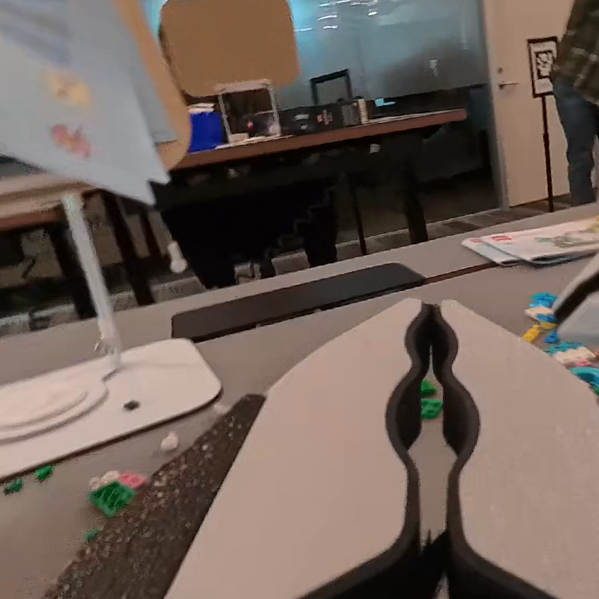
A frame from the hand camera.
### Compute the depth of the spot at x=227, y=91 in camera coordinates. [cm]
~173.6cm

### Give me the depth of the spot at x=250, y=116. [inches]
~73.3in

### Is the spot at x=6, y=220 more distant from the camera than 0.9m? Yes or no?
yes

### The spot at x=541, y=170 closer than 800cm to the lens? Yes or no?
yes

